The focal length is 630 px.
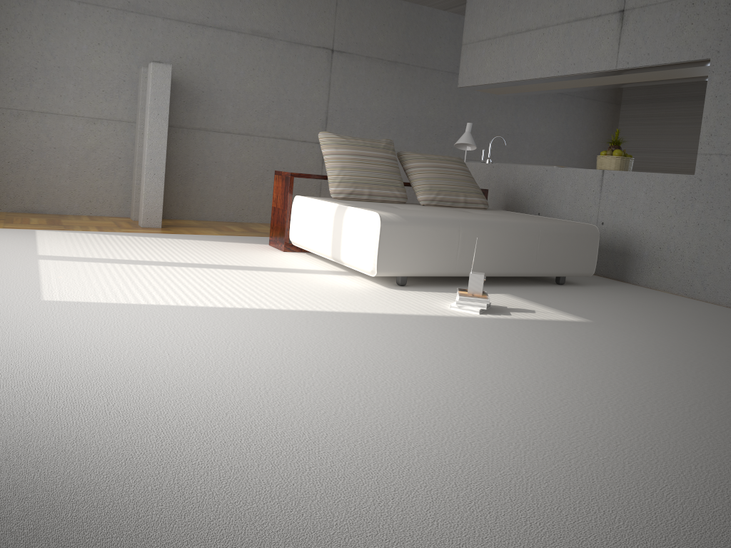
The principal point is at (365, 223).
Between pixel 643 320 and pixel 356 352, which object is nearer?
pixel 356 352

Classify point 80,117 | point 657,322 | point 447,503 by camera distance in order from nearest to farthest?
1. point 447,503
2. point 657,322
3. point 80,117

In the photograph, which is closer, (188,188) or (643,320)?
(643,320)

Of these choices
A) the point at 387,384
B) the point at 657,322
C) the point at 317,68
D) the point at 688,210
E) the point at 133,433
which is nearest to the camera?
the point at 133,433

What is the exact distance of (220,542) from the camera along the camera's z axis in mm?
1328

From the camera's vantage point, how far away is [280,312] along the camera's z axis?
3.40 meters

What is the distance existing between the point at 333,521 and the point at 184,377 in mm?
1022

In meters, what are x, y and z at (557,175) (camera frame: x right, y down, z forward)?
(2.00, -0.50, 6.56)

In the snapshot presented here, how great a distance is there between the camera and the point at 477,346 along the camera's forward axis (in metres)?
3.08

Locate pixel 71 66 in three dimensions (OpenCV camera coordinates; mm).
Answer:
(-3182, -1700, 6836)

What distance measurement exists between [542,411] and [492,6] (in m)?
6.34

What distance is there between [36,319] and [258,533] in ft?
6.36

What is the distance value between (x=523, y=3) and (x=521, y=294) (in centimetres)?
395

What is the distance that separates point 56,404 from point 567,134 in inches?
380

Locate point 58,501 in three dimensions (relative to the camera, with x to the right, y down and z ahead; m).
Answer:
(-0.69, 0.63, 1.42)

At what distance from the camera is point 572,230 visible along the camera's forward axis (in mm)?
5133

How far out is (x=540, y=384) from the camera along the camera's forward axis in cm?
258

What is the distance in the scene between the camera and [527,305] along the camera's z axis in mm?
4253

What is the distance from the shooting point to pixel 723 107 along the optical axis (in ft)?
16.5

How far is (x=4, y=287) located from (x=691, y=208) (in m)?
5.01

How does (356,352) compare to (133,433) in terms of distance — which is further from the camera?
(356,352)

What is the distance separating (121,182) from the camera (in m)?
7.22

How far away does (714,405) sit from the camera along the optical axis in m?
2.52
